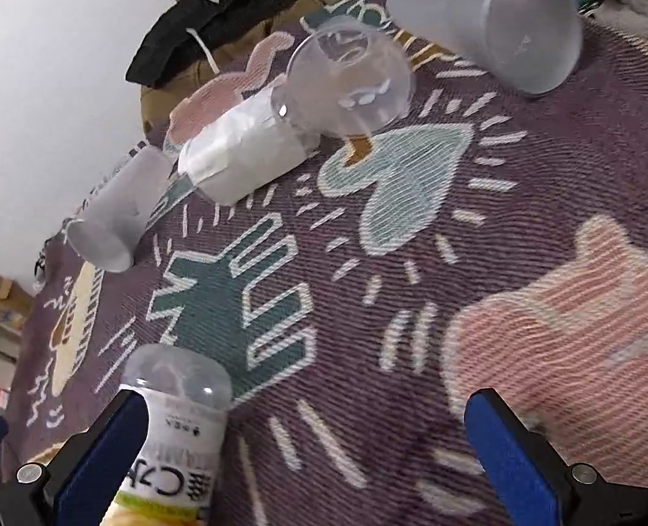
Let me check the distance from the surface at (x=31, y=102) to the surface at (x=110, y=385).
1.825 m

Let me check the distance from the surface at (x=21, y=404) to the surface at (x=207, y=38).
0.674 m

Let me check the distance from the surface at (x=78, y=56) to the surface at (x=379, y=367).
1.855 m

